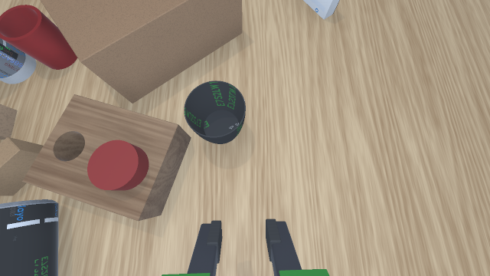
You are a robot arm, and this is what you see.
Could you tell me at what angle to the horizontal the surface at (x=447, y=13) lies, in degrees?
0

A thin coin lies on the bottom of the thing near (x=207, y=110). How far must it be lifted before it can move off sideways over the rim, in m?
0.059

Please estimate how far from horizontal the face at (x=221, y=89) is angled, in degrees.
86

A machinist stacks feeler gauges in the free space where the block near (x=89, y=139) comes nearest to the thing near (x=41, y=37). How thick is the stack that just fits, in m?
0.100

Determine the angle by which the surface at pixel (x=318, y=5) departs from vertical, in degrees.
0

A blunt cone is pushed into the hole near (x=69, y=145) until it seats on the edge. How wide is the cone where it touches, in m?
0.033

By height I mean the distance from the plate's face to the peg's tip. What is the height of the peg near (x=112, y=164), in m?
0.021

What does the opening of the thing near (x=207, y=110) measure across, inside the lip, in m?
0.063

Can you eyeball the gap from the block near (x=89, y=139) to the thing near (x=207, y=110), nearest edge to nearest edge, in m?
0.011

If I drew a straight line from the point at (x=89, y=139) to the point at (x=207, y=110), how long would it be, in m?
0.133

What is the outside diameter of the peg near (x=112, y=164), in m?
0.046

